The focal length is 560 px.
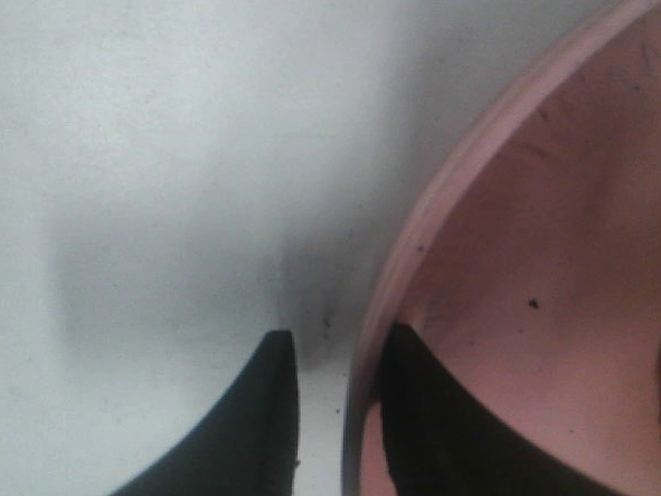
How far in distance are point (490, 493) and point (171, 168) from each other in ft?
0.26

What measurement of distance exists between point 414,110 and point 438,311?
39 millimetres

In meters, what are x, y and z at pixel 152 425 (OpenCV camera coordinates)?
(-0.040, 0.040, 0.129)

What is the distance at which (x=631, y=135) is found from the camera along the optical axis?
0.10 m

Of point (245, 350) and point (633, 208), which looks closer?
point (633, 208)

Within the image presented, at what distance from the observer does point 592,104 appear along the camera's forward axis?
0.10 metres

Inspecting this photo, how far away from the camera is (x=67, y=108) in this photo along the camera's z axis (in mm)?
103

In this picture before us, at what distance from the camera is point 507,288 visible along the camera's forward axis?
0.355 ft

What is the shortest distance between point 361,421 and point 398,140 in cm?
5.7

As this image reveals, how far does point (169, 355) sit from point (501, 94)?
8.8 cm

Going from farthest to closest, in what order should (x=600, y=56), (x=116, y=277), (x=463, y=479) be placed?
(x=116, y=277) > (x=600, y=56) > (x=463, y=479)

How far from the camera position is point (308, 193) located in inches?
4.40

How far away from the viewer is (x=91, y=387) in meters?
0.12

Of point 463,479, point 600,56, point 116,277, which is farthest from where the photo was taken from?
point 116,277

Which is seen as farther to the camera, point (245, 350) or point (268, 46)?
point (245, 350)

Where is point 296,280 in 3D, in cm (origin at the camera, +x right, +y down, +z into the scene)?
(-0.7, 0.7, 12.0)

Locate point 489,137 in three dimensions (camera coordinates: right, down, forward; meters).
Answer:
(0.028, -0.020, 0.099)

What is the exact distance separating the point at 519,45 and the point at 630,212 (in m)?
0.04

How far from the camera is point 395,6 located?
100 mm

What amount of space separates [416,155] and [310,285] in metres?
0.04

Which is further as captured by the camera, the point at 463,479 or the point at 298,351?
the point at 298,351

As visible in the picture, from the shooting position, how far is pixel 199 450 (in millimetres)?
73

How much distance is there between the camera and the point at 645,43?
0.305ft
